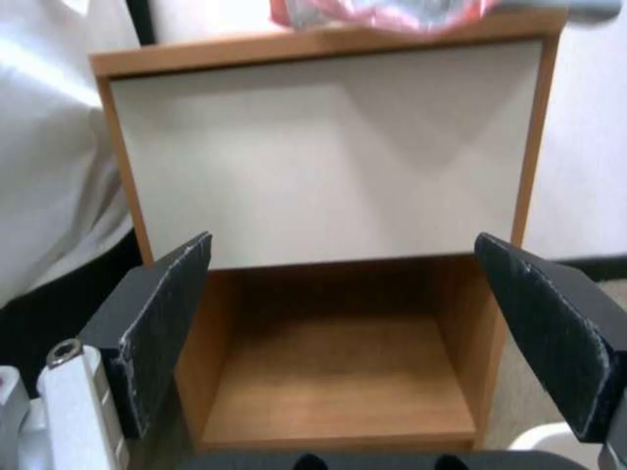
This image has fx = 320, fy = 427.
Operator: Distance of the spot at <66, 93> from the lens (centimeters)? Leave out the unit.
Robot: 31.0
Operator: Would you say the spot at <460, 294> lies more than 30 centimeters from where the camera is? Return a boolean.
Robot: True
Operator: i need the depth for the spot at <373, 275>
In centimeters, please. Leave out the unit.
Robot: 67.0
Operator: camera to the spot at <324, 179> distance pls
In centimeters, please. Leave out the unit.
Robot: 29.3
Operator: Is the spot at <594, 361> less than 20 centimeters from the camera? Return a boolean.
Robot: True
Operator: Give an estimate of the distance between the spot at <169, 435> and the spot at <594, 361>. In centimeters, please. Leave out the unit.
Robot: 58.6
